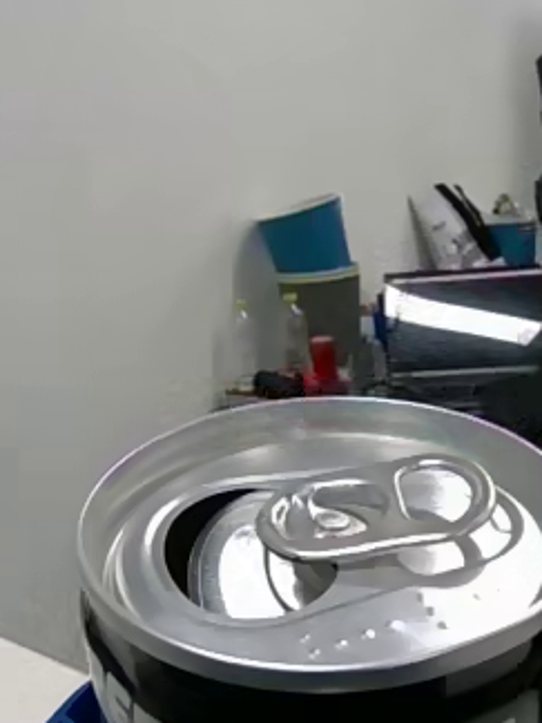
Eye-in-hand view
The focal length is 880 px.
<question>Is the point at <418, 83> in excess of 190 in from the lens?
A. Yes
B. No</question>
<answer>B.</answer>
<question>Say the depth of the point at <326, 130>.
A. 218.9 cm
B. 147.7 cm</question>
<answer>A.</answer>
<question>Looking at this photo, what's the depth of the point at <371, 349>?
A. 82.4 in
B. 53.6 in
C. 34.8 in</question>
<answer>A.</answer>
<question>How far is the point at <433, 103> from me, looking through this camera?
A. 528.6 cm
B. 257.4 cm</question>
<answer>B.</answer>
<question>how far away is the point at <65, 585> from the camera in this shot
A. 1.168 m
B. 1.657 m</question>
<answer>B.</answer>
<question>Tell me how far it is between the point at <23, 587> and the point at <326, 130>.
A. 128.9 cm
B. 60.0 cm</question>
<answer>A.</answer>
